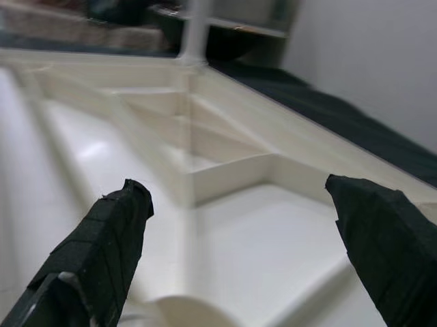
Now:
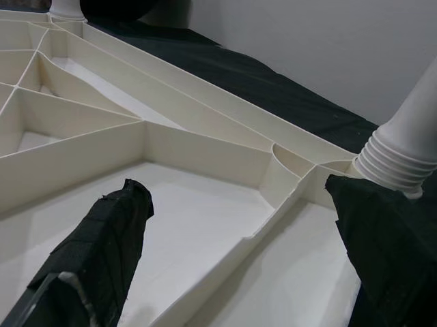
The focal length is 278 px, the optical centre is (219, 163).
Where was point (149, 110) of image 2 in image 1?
[264, 143]
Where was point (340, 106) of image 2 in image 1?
[434, 153]
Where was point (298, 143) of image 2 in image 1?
[396, 184]
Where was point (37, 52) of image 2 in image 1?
[191, 94]
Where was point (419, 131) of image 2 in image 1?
out of view
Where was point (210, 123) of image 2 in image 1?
[318, 159]
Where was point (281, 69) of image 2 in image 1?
[372, 112]
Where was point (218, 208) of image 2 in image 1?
[328, 227]
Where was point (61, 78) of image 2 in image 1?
[205, 113]
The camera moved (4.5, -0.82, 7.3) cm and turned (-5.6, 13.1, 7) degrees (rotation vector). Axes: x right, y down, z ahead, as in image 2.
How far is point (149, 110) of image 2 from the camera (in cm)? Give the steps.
Match in image 1: (264, 143)
Lens distortion: small
Without the rotation = (264, 143) rotated by (5.6, -13.1, -7) degrees = (196, 114)
Parallax in x = 196 − 149 = 47 px
Pixels from centre = 196 − 219 = -23 px
Depth = (focal length × move right − pixels from centre × move ahead) ÷ parallax = (278 × 4.5 − (-23) × 7.3) ÷ 47 = (1251 − (-167.9)) ÷ 47 = 1418.9 ÷ 47 = 30.2 cm
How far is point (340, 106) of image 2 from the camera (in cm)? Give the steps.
Match in image 1: (434, 153)
Lens distortion: small
Without the rotation = (434, 153) rotated by (5.6, -13.1, -7) degrees = (344, 109)
Parallax in x = 344 − 340 = 4 px, too small to triangulate
Depth by eye ≈ 52.6 cm
